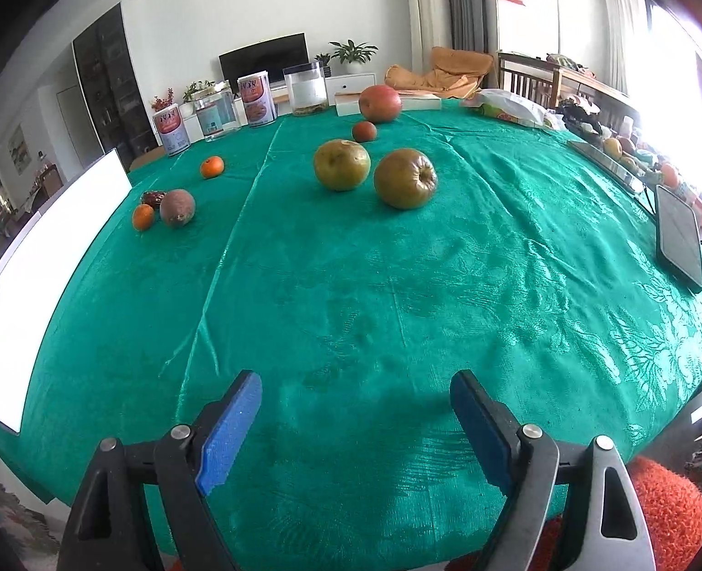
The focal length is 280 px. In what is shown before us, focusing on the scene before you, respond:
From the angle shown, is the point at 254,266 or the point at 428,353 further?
the point at 254,266

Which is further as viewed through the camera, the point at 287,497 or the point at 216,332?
the point at 216,332

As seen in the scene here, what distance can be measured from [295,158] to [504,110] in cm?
39.3

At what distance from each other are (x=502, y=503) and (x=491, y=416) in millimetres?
50

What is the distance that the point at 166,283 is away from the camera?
193mm

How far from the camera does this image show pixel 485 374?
11.8 cm

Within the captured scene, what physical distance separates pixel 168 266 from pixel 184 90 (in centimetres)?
318.3

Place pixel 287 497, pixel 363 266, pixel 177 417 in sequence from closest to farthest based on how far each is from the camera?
pixel 287 497 → pixel 177 417 → pixel 363 266

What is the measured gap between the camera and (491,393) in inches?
4.38

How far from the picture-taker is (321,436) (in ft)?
0.357

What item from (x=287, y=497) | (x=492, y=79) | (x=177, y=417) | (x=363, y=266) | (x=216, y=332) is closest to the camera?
(x=287, y=497)

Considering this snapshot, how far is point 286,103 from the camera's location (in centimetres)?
217.8

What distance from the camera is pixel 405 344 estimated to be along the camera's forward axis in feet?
0.444

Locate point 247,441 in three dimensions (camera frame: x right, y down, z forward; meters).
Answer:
(-0.048, 0.071, 0.109)

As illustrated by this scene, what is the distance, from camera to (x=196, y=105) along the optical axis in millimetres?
449

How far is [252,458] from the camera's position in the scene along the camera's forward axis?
0.338 feet

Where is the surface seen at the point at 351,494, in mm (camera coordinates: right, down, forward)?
(0, 83, 90)

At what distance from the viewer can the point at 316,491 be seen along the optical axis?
0.092m

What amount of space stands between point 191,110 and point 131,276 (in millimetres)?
3070

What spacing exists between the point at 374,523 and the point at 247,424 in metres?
0.065

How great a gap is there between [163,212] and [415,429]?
0.279 m

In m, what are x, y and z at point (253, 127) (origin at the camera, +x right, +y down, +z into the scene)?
(-0.207, -0.339, 0.508)

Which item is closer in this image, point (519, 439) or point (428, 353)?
point (519, 439)
